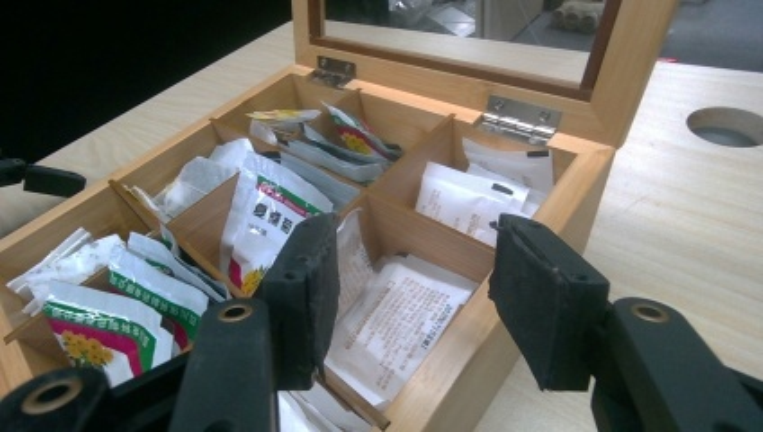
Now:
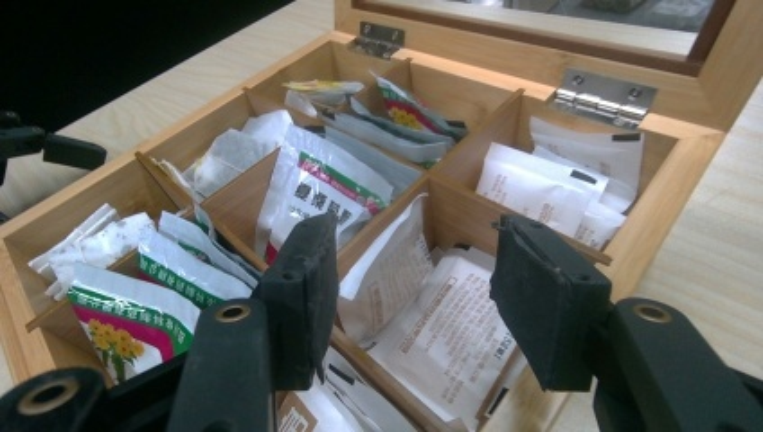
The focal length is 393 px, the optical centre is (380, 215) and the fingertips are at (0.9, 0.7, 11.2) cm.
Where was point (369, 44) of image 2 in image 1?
[326, 75]
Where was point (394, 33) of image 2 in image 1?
[347, 66]
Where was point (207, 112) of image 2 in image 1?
[177, 141]
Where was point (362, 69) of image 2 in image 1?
[319, 98]
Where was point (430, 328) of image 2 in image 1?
[370, 326]
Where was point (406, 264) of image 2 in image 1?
[347, 270]
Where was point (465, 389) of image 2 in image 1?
[395, 377]
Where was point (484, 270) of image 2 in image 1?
[420, 274]
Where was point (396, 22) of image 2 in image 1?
[348, 56]
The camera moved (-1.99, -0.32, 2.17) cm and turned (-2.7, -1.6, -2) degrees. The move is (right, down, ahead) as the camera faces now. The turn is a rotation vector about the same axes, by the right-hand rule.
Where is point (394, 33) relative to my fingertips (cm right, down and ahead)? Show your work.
In image 1: (347, 66)
Lens distortion: small
Corrected for the turn = (347, 66) rotated by (2.7, 1.6, 2) degrees = (363, 44)
Parallax in x = 363 - 394 = -31 px
Pixels from centre = 363 - 380 = -17 px
Depth = (focal length * move right - pixels from centre * move ahead) / parallax = (393 * (-1.99) - (-17) * 2.17) / (-31) = (-782.07 - (-36.89)) / (-31) = -745.18 / (-31) = 24.0 cm
Right of the camera = (x - centre x) * depth / focal length = (394 - 380) * 24.0 / 393 = 0.9 cm
Down from the camera = (y - centre y) * depth / focal length = (33 - 215) * 24.0 / 393 = -11.1 cm
From the fingertips = (right, down, depth) - fingertips = (0.9, -11.1, 24.0) - (0.9, 0.7, 11.2) = (0.0, -11.8, 12.8) cm
Between the fingers? no
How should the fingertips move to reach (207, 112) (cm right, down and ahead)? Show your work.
In image 1: (177, 141)
Lens distortion: small, but the shift is too small to rely on once the turn is undone
Depth ~ 22.0 cm
Right of the camera = (x - centre x) * depth / focal length = (207 - 380) * 22.0 / 393 = -9.7 cm
Down from the camera = (y - centre y) * depth / focal length = (112 - 215) * 22.0 / 393 = -5.8 cm
From the fingertips = (right, down, depth) - fingertips = (-9.7, -5.8, 22.0) - (0.9, 0.7, 11.2) = (-10.6, -6.5, 10.8) cm
Between the fingers? no
